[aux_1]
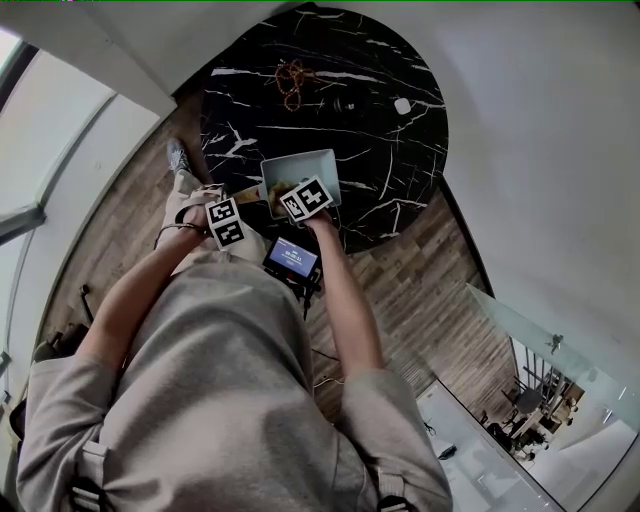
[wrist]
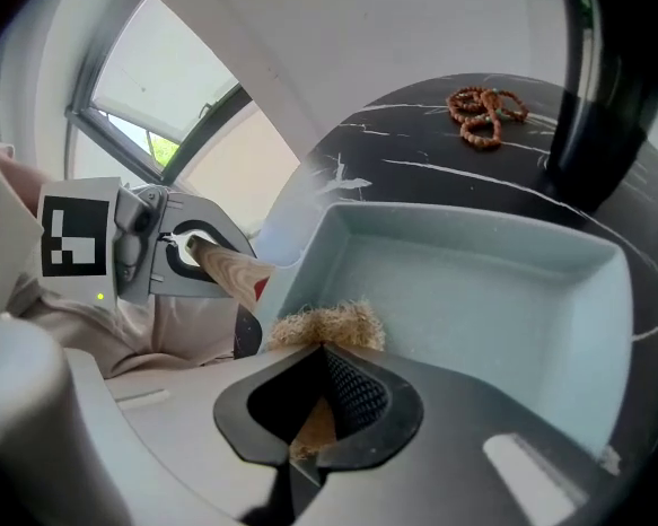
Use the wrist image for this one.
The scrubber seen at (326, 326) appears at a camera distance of 11.4 cm.
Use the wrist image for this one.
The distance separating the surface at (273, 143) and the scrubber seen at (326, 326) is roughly 98.2 cm.
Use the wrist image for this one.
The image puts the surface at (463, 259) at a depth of 9.8 cm.
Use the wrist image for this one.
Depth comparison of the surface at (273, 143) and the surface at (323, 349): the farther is the surface at (273, 143).
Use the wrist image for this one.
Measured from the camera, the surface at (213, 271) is 13.2 cm away.
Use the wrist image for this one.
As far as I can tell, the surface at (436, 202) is 12.5 cm from the camera.
